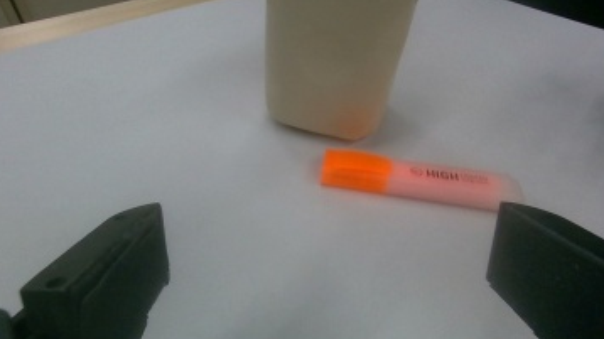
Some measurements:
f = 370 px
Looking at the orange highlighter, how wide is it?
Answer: 2.1 centimetres
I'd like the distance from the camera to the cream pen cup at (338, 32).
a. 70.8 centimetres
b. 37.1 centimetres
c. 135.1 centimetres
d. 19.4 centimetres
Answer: d
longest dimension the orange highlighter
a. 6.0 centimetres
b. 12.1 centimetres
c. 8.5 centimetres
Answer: b
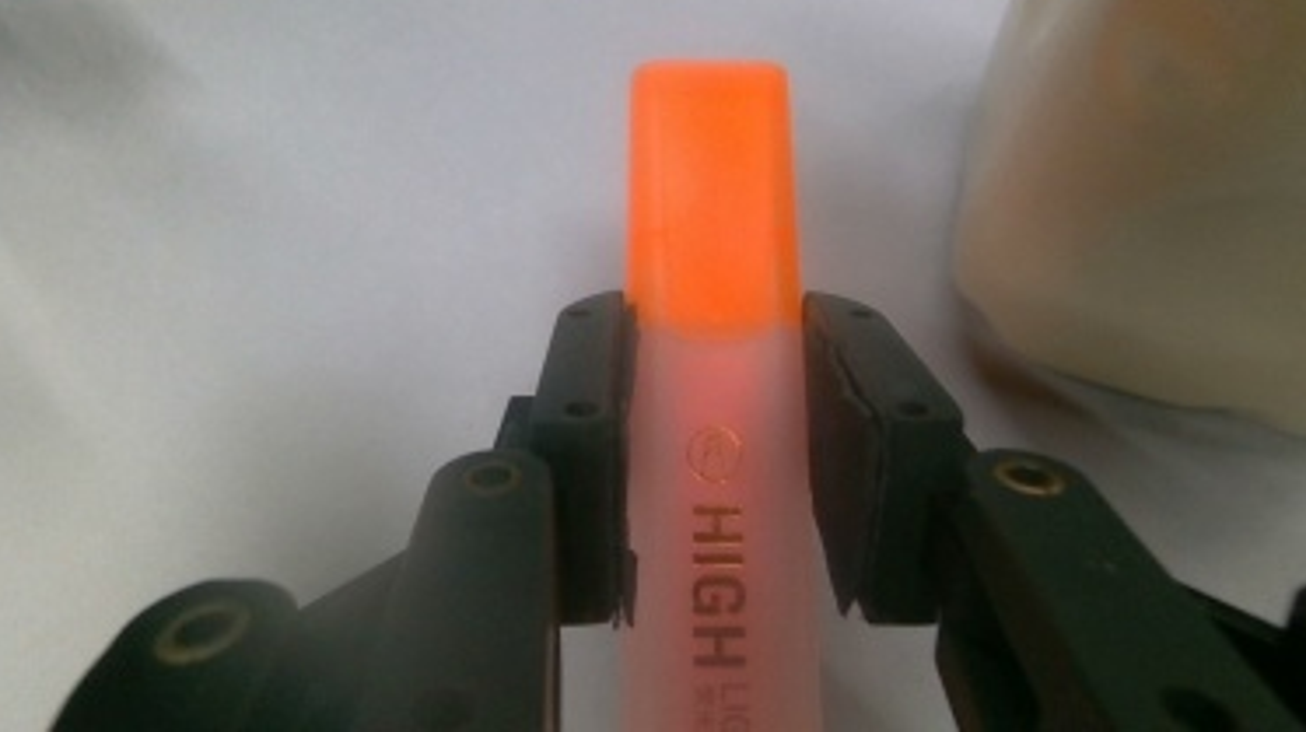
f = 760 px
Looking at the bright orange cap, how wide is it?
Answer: 1.8 centimetres
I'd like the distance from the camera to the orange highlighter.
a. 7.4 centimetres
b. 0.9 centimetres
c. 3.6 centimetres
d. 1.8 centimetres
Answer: a
